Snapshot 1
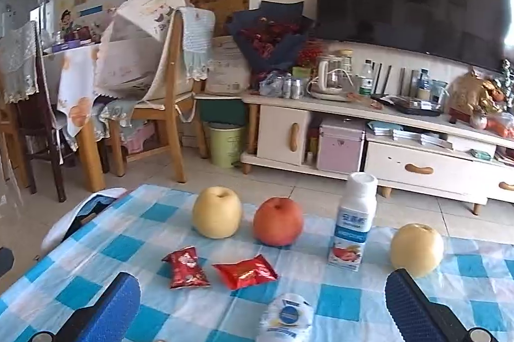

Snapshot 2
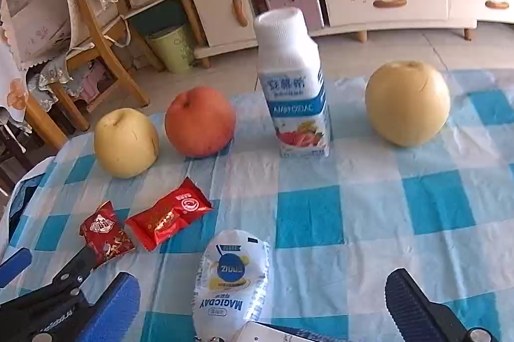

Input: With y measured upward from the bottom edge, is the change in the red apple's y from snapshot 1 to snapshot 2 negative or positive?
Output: positive
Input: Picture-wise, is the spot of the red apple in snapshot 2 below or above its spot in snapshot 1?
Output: above
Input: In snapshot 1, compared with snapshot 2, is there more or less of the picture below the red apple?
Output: less
